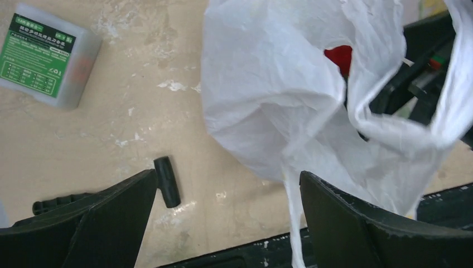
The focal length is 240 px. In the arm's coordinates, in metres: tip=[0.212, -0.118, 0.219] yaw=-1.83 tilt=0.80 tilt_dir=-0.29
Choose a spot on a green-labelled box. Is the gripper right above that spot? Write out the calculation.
Green-labelled box: pixel (47, 53)
Where the gripper would land: (228, 146)
Error right in the picture ≈ -0.221 m
Error up in the picture ≈ 0.117 m
Picture right, in the arm's axes = (cos(yaw), sin(yaw)) = (cos(-1.83), sin(-1.83)) = (-0.256, -0.967)
Picture up, in the arm's axes = (-sin(yaw), cos(yaw)) = (0.967, -0.256)
Move = error right × picture right + error up × picture up = -0.221 × (-0.256, -0.967) + 0.117 × (0.967, -0.256) = (0.170, 0.184) m
Target = tip + move = (0.212, -0.118) + (0.170, 0.184) = (0.382, 0.066) m
Length of the move = √(0.170² + 0.184²) = 0.251 m
Lined up (within 0.02 m)? 0.251 ≥ 0.02, so no
